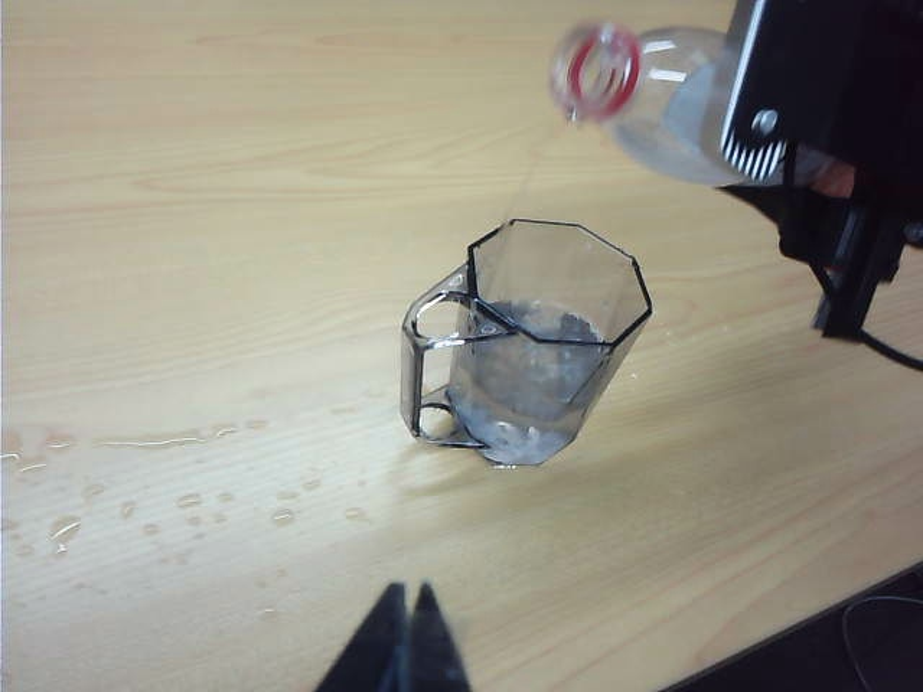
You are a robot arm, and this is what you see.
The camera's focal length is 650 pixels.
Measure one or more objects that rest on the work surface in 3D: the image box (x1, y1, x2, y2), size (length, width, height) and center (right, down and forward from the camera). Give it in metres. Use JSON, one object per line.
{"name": "clear plastic mug", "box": [401, 219, 652, 466], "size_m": [0.100, 0.074, 0.103], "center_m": [0.022, 0.004, 0.313]}

